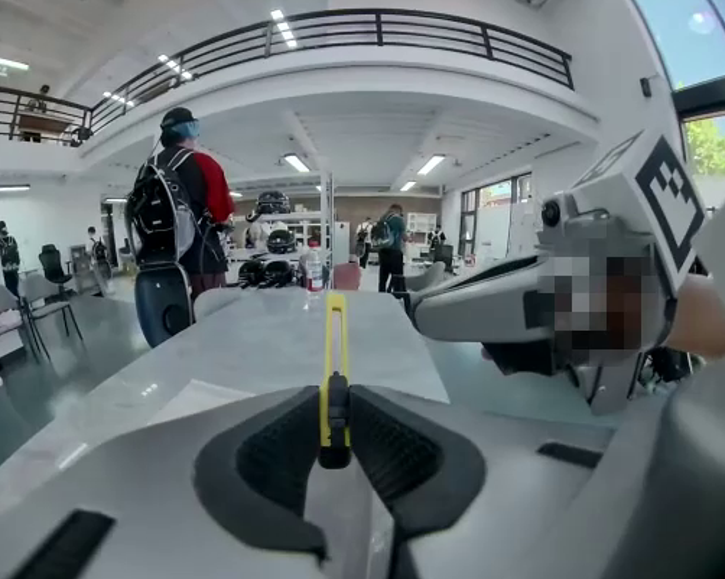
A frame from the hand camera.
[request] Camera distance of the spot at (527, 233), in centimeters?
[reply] 289.9 centimeters
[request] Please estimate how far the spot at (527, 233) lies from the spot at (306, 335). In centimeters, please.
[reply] 365.3 centimeters
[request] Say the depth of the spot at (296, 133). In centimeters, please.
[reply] 265.7 centimeters
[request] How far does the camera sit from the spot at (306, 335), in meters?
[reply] 0.565 meters
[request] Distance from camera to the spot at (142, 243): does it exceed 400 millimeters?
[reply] yep
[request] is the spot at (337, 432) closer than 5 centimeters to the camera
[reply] nope
